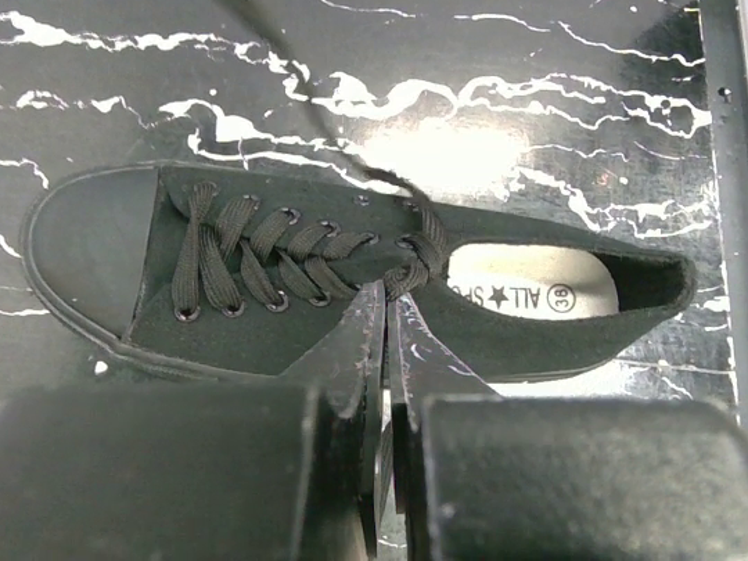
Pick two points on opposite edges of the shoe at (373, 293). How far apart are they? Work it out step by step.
True size ≈ 23.3 cm
Endpoints: (22, 247), (647, 330)
Apparent size = √((647 - 22)² + (330 - 247)²) = 630 px
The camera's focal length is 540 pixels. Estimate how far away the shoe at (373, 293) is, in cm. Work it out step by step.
Distance from the camera = focal length · true size / apparent size = 540 · 23.3 / 630 = 20.0 cm
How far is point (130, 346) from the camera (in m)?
0.199
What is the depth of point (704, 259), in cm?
27.4
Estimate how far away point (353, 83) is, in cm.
27.8
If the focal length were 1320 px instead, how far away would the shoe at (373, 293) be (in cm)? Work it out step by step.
Distance from the camera = focal length · true size / apparent size = 1320 · 23.3 / 630 = 48.8 cm
